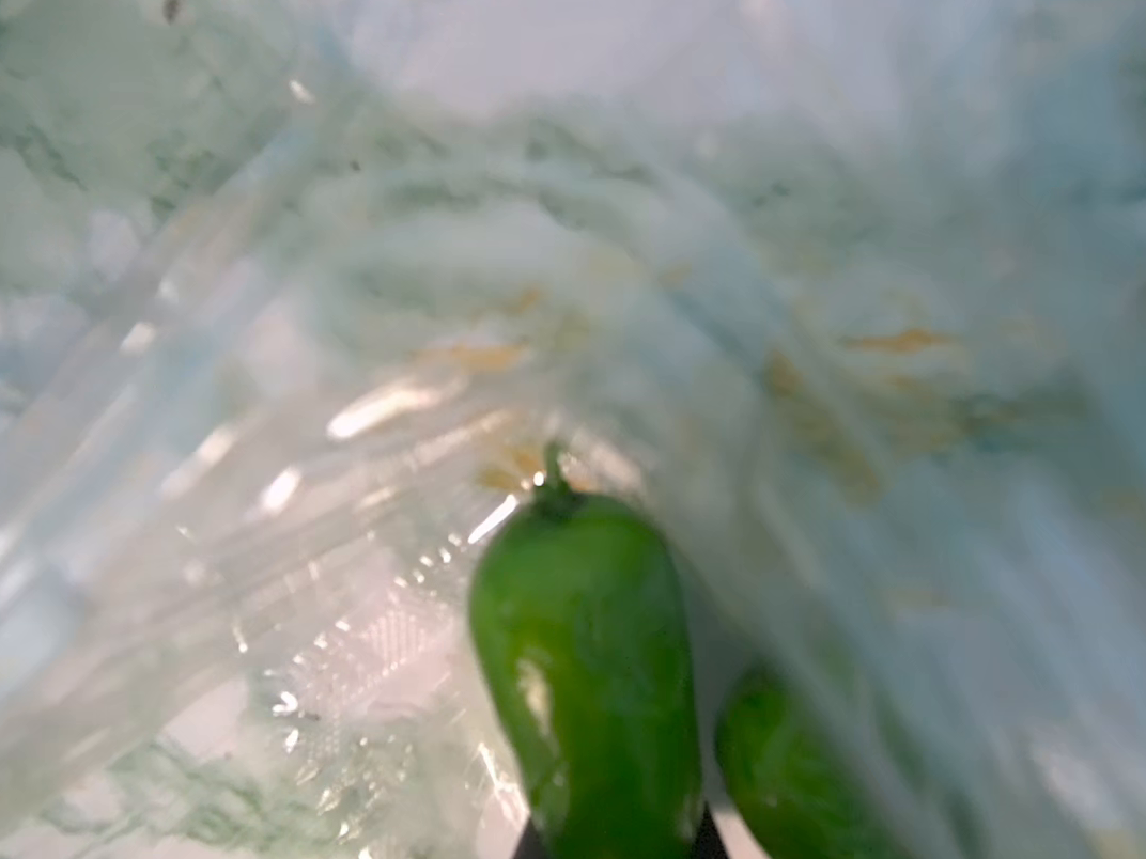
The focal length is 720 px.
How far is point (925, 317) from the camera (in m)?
0.074
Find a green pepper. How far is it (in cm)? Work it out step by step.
Location: (601, 820)
Edge pixels: (521, 774), (698, 737)
Apparent size = √((698 - 521)² + (774 - 737)²) = 181 px
True size ≈ 1.9 cm
Depth = focal length · true size / apparent size = 720 · 1.9 / 181 = 7.6 cm
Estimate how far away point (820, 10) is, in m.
0.070
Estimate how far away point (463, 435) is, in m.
0.094
